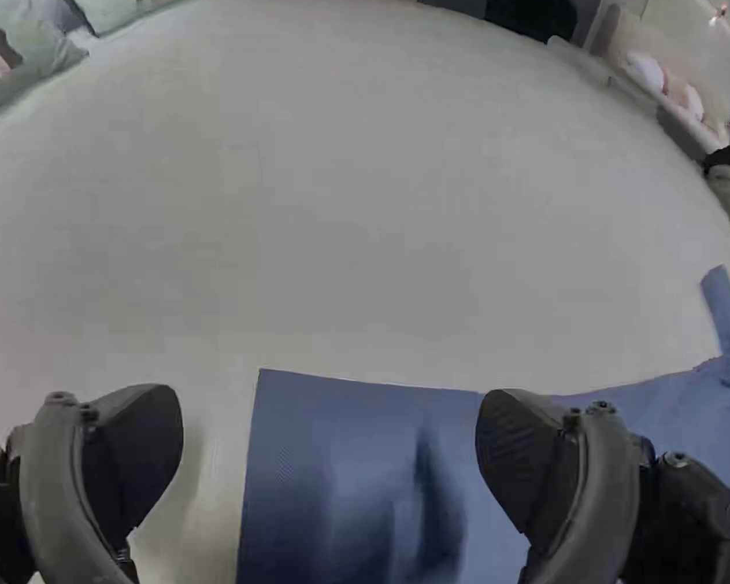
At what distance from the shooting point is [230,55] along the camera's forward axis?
1.121 ft

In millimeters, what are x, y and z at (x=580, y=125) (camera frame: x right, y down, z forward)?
(362, -252, 417)

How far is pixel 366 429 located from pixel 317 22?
657 mm

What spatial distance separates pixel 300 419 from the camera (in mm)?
151

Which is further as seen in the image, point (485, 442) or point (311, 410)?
point (311, 410)

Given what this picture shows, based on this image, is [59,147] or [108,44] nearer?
[59,147]

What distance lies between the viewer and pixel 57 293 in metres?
0.149

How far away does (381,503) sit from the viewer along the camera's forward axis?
0.137m

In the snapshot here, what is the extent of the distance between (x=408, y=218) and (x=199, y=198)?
0.153 meters

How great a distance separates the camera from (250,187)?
0.221m

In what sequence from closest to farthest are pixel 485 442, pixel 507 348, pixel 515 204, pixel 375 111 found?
pixel 485 442 < pixel 507 348 < pixel 515 204 < pixel 375 111

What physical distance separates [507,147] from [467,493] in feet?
1.067

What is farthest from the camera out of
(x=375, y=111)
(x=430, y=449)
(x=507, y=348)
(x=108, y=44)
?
(x=108, y=44)

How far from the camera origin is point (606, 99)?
593 mm

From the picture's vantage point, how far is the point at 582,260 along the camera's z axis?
0.805 feet

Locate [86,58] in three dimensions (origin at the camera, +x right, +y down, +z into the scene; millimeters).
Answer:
(-466, -377, 313)

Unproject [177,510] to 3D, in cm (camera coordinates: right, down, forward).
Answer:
(-8.2, 10.7, 11.6)

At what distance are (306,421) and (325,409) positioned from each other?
1.1cm

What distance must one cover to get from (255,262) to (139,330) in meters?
0.081

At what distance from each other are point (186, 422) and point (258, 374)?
0.044m

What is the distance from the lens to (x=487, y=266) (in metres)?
0.222

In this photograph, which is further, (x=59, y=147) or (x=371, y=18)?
(x=371, y=18)

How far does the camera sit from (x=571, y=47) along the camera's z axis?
742 mm
